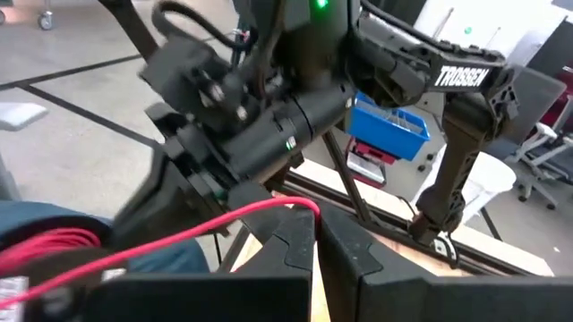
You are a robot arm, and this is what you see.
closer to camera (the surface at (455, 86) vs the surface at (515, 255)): The surface at (455, 86).
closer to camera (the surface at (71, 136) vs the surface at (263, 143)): The surface at (263, 143).
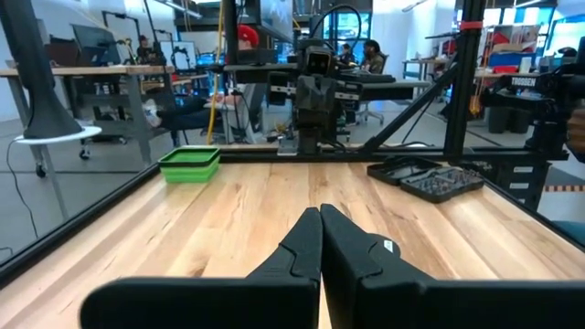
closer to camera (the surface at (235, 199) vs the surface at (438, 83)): The surface at (235, 199).
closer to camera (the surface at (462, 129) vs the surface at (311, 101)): The surface at (311, 101).
